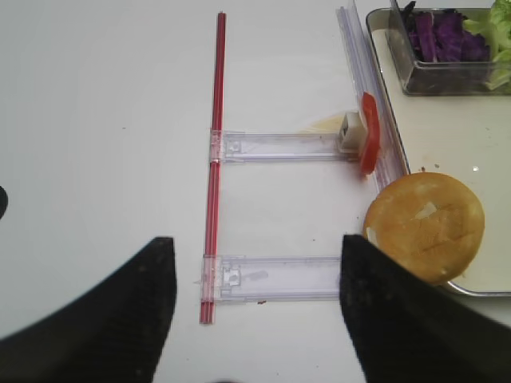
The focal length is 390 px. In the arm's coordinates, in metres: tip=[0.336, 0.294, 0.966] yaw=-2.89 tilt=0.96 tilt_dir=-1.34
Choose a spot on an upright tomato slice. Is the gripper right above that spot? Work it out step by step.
Upright tomato slice: at (367, 144)
Going straight down, the gripper lands at: (250, 364)
Gap right in the image ≈ 0.104 m
Gap up in the image ≈ 0.169 m
Image right, in the arm's axes = (cos(yaw), sin(yaw)) = (cos(-2.89), sin(-2.89)) = (-0.969, -0.249)
Image up, in the arm's axes = (-sin(yaw), cos(yaw)) = (0.249, -0.969)
Move = gap right × image right + gap up × image up = 0.104 × (-0.969, -0.249) + 0.169 × (0.249, -0.969) = (-0.059, -0.190) m
Target = tip + move = (0.336, 0.294) + (-0.059, -0.190) = (0.277, 0.104) m
Distance to move = √((-0.059)² + (-0.190)²) = 0.199 m
Lined up (within 0.02 m)? 0.199 ≥ 0.02, so no
